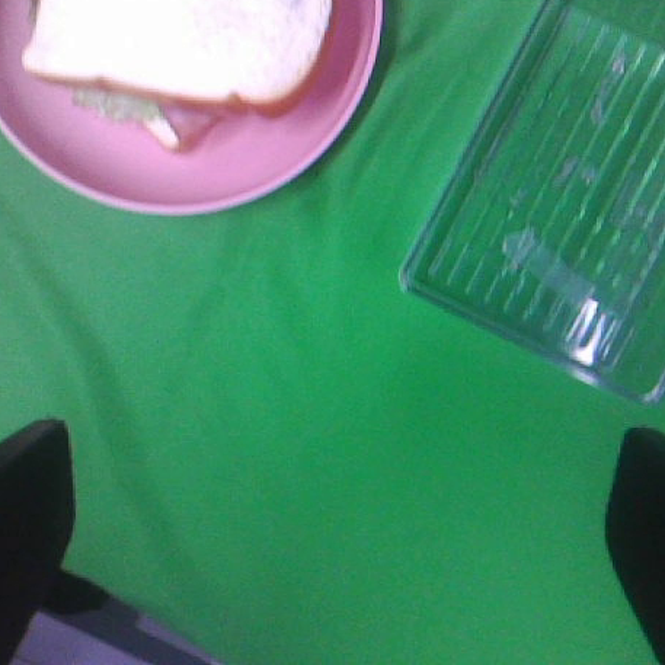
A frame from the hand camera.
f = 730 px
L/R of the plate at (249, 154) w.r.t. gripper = Left
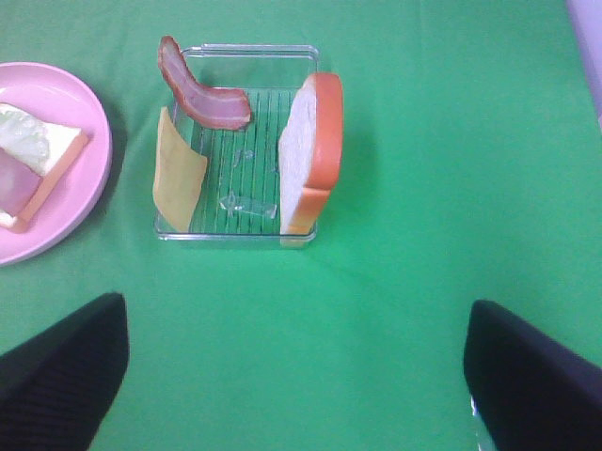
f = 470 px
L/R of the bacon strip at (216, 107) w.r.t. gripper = Left
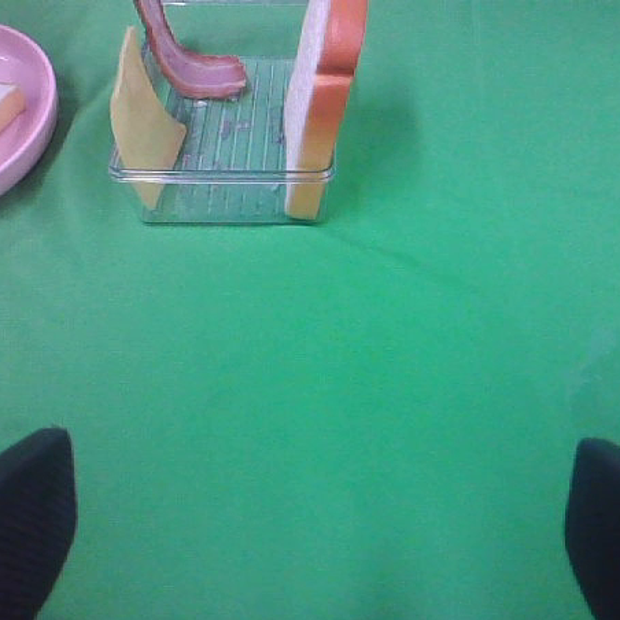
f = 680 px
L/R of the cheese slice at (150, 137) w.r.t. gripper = Left
